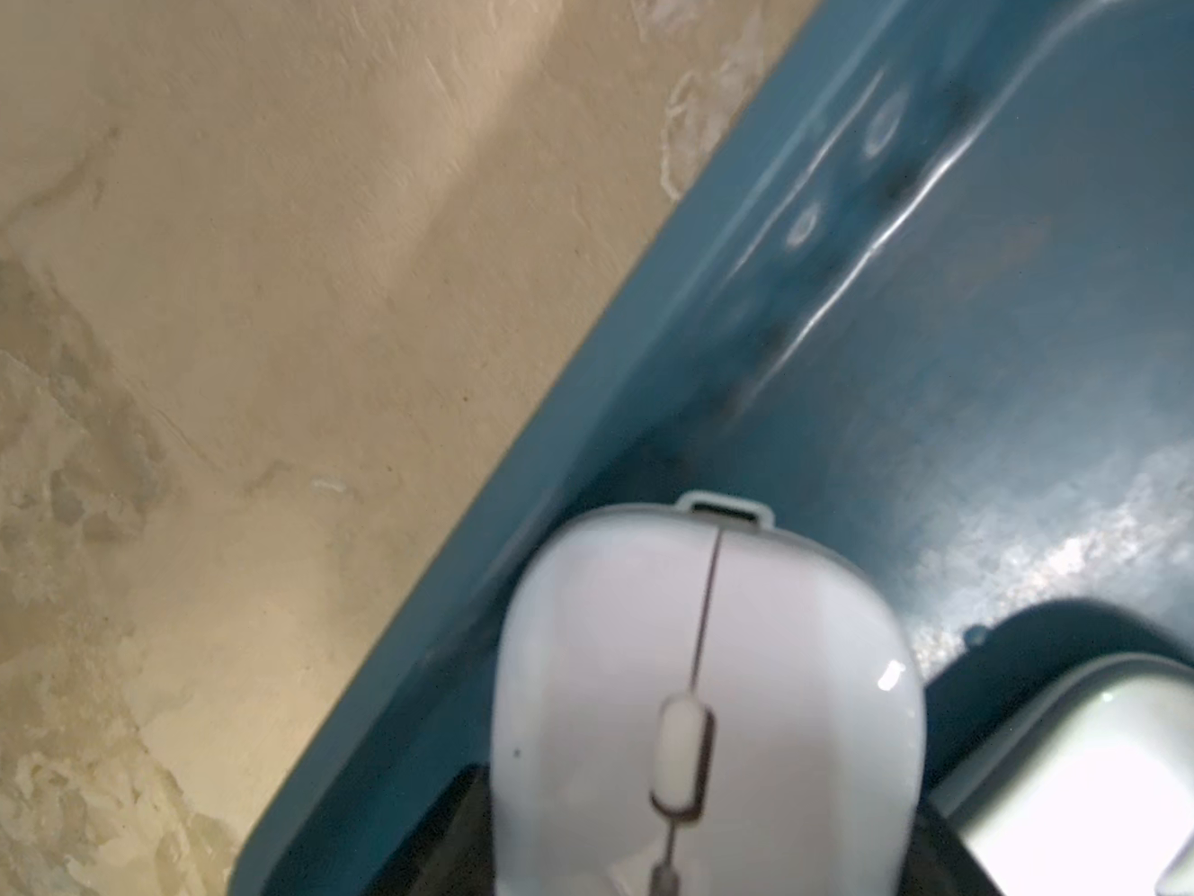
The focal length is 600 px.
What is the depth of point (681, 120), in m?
0.104
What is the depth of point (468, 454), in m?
0.128
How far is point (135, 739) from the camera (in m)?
0.173
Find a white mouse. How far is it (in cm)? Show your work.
Location: (709, 703)
Opposite edges: (492, 749), (923, 749)
Size in the image = 923 - 492 = 431 px
Physical size ~ 5.5 cm
Distance = focal length * physical size / size in the image = 600 * 5.5 / 431 = 7.7 cm
